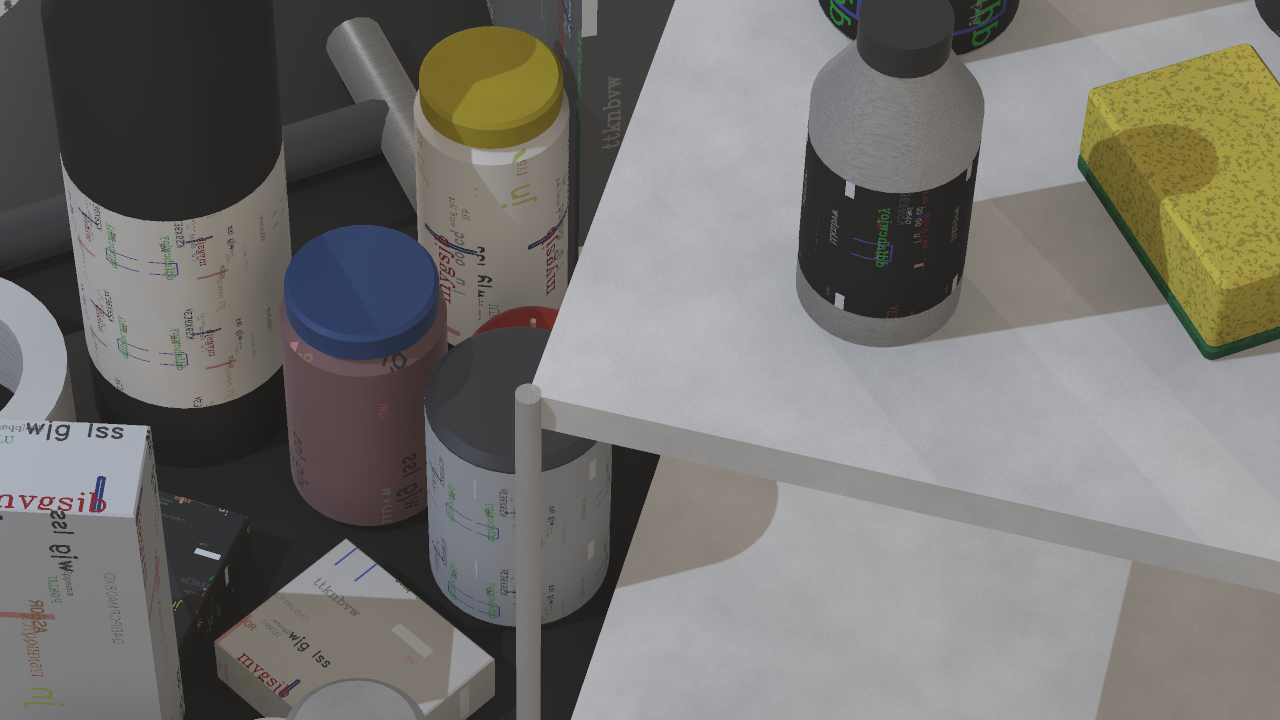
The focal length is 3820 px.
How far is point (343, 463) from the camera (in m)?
1.548
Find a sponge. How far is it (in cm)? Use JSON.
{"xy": [1197, 189], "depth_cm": 127.1}
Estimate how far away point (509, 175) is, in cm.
155.3
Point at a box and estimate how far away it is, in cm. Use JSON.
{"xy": [352, 639], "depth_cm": 151.6}
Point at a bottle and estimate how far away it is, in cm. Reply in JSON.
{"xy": [889, 178], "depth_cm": 121.1}
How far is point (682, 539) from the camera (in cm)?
156.4
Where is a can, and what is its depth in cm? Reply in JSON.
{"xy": [486, 485], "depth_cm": 148.0}
